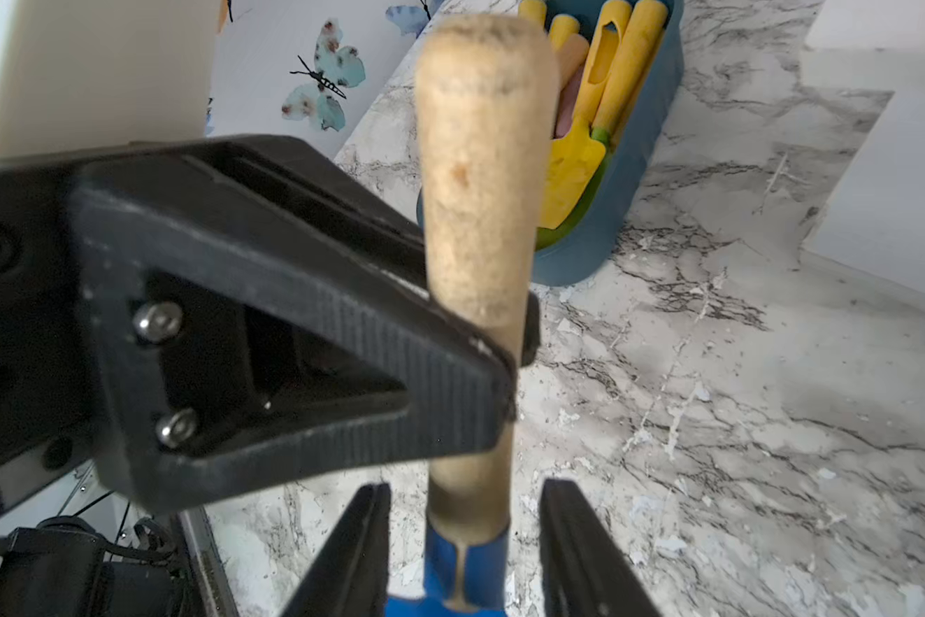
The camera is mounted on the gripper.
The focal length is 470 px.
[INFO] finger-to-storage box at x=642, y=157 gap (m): 0.307
